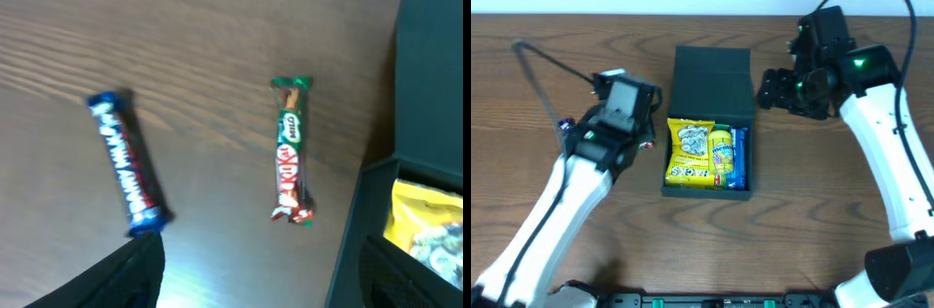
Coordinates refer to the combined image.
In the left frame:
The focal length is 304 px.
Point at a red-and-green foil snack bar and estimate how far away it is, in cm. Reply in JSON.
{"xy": [291, 150], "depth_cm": 26.8}
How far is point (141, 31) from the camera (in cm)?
32.7
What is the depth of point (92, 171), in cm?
29.7
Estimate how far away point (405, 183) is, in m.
0.206
